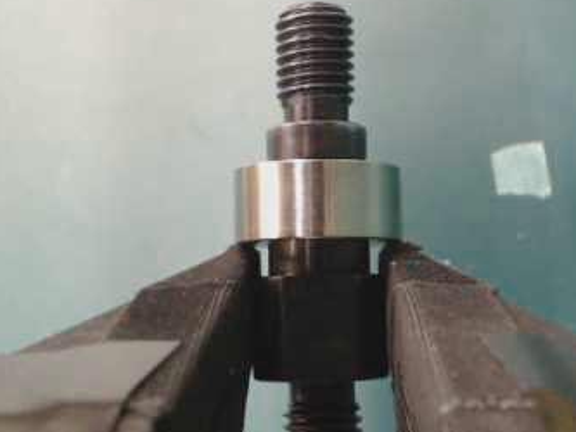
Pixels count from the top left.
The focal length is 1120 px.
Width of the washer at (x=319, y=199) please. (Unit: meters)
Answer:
0.011 m.
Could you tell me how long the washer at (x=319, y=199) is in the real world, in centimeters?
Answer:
2.3 cm.
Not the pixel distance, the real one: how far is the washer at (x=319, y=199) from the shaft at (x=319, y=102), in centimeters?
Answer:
1.5 cm.
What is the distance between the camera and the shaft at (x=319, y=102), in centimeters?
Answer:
16.2 cm.
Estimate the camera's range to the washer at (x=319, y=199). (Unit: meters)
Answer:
0.157 m.
